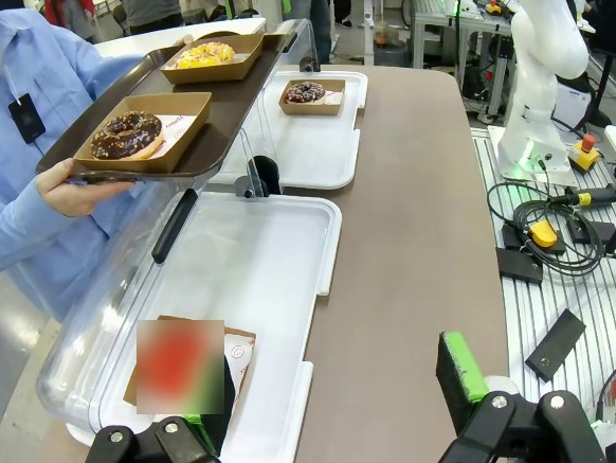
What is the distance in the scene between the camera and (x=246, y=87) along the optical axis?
20.65 inches

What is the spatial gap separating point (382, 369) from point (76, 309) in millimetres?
359

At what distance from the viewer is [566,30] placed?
0.564 meters

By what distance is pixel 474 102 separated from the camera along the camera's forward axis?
233.7cm

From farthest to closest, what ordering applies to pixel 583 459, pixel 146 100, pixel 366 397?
pixel 146 100 > pixel 366 397 > pixel 583 459

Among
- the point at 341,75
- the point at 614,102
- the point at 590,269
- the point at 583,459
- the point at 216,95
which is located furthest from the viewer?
the point at 614,102

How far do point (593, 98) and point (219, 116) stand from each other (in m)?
2.313

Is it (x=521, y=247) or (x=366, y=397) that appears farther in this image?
(x=521, y=247)

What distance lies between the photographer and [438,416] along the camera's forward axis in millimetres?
402

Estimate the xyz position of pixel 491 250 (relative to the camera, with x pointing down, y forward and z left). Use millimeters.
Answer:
(29, 561, -291)

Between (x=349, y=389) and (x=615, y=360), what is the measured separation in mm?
551

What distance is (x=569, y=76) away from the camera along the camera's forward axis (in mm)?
646

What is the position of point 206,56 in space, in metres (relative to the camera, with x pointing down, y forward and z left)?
(-0.274, 0.544, 0.157)

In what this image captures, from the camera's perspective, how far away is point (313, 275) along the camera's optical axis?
0.546 metres

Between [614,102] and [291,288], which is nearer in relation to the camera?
[291,288]

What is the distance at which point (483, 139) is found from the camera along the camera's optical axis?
1.003 metres

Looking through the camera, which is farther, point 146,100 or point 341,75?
point 341,75

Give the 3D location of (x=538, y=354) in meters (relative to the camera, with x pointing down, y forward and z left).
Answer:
(0.211, 0.562, -0.403)

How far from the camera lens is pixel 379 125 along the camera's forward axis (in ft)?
2.634

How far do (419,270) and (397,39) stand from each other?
7.957 ft

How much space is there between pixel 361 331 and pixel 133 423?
12.32 inches

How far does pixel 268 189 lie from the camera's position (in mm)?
642

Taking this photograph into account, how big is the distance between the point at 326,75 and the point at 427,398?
0.797 meters
